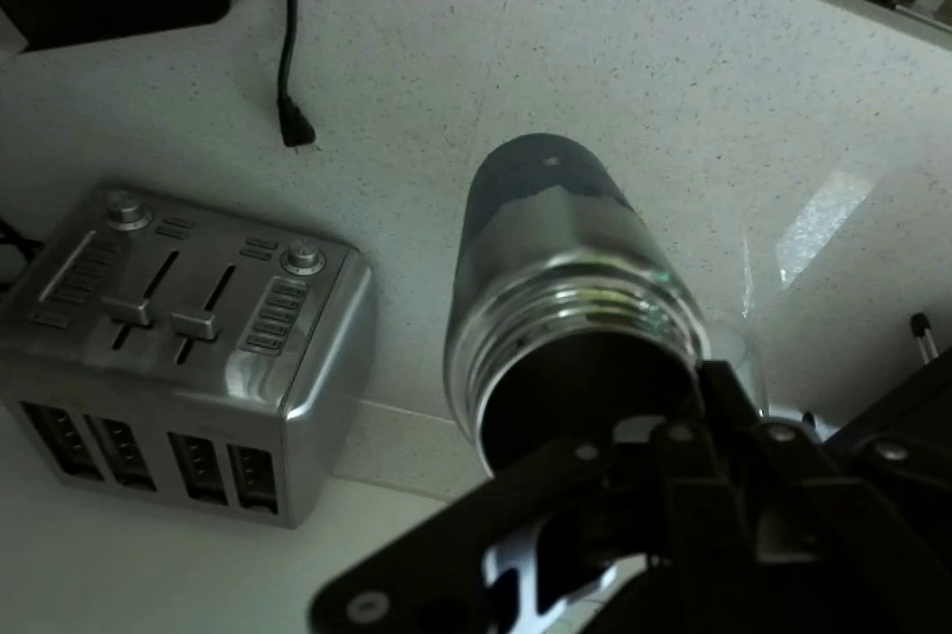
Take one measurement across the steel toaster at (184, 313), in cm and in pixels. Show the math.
True span: about 27.9 cm
Opposite edges: (138, 492), (212, 209)
Span in the image = sqrt((212 - 138)^2 + (492 - 209)^2) = 293 px
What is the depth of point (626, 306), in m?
0.158
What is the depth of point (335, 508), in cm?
74.0
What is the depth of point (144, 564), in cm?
64.6
